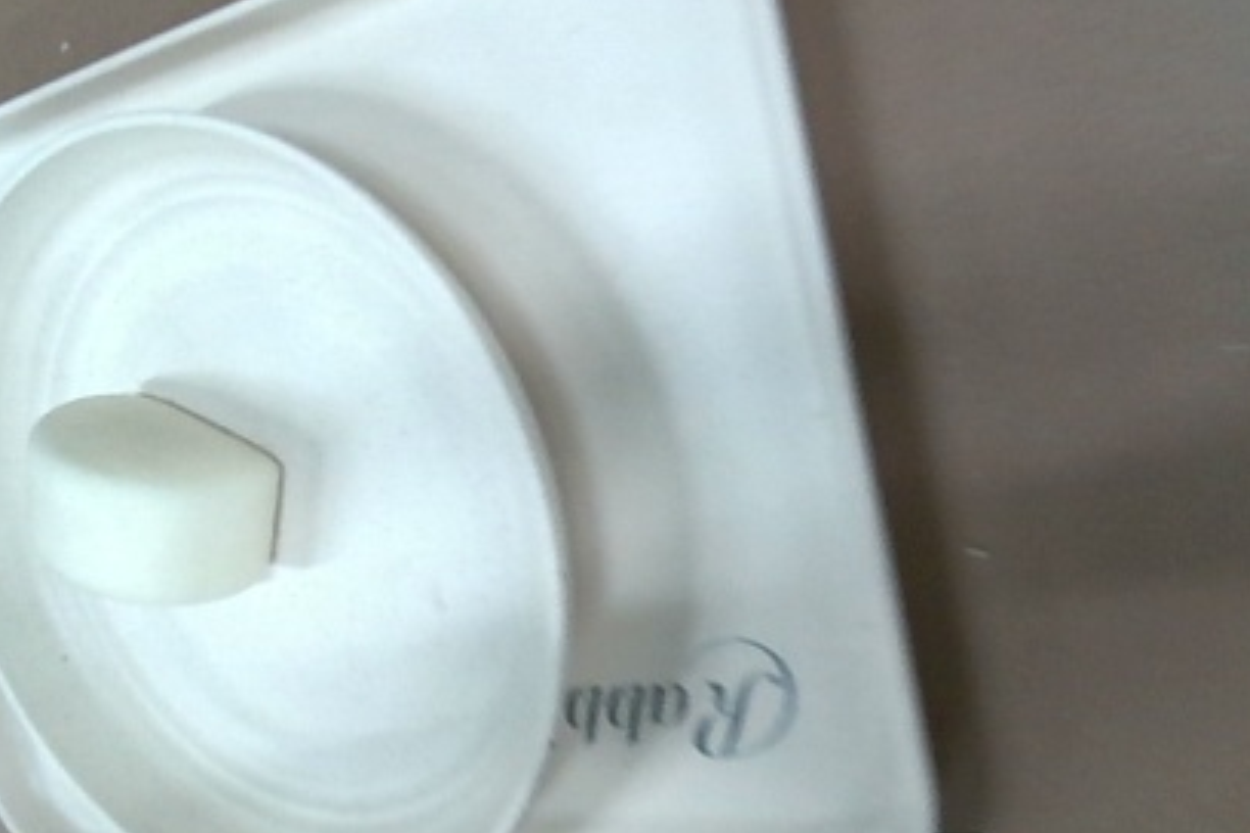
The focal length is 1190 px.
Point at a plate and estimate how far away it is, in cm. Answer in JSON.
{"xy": [252, 641], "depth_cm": 32.2}
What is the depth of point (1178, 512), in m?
0.216
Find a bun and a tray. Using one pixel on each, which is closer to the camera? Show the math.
Bun: at (157, 497), depth ~ 27.7 cm
Tray: at (712, 240), depth ~ 23.9 cm
Comparison: 23.9 < 27.7
Closer to the camera: tray
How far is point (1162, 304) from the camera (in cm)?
21.0
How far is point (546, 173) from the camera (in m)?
0.251
